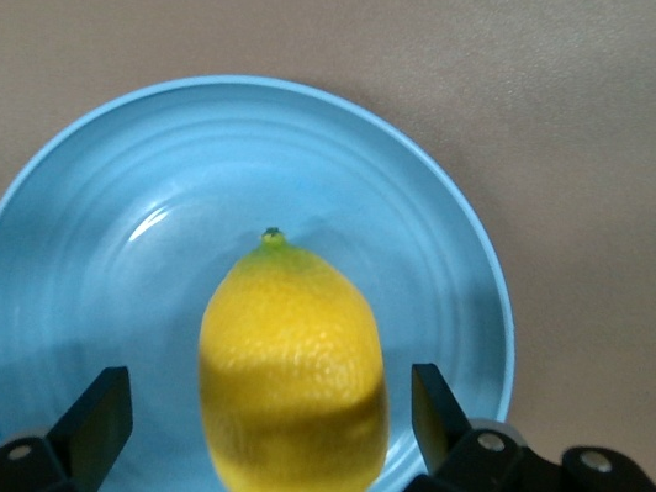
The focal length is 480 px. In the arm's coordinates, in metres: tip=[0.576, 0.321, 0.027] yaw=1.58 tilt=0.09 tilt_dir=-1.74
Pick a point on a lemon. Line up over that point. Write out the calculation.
Lemon: pixel (294, 402)
Where the gripper would land: (272, 371)
Error right in the image ≈ 0.011 m
Error up in the image ≈ 0.009 m (measured parallel to the ground, though from here the point appears below the landing spot)
Image right, in the arm's axes = (cos(yaw), sin(yaw)) = (cos(1.58), sin(1.58)) = (-0.009, 1.000)
Image up, in the arm's axes = (-sin(yaw), cos(yaw)) = (-1.000, -0.009)
Move = error right × image right + error up × image up = 0.011 × (-0.009, 1.000) + 0.009 × (-1.000, -0.009) = (-0.009, 0.011) m
New position = tip + move = (0.576, 0.321) + (-0.009, 0.011) = (0.567, 0.332) m
Distance to move = √((-0.009)² + 0.011²) = 0.014 m
Lined up before the move (within 0.02 m)? 0.014 < 0.02, so yes
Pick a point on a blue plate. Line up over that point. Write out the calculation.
Blue plate: pixel (110, 242)
Where the gripper would land: (272, 371)
Error right in the image ≈ -0.064 m
Error up in the image ≈ 0.042 m
Image right, in the arm's axes = (cos(yaw), sin(yaw)) = (cos(1.58), sin(1.58)) = (-0.009, 1.000)
Image up, in the arm's axes = (-sin(yaw), cos(yaw)) = (-1.000, -0.009)
Move = error right × image right + error up × image up = -0.064 × (-0.009, 1.000) + 0.042 × (-1.000, -0.009) = (-0.041, -0.064) m
New position = tip + move = (0.576, 0.321) + (-0.041, -0.064) = (0.535, 0.257) m
Distance to move = √((-0.041)² + (-0.064)²) = 0.076 m
Lined up before the move (within 0.02 m)? 0.076 ≥ 0.02, so no
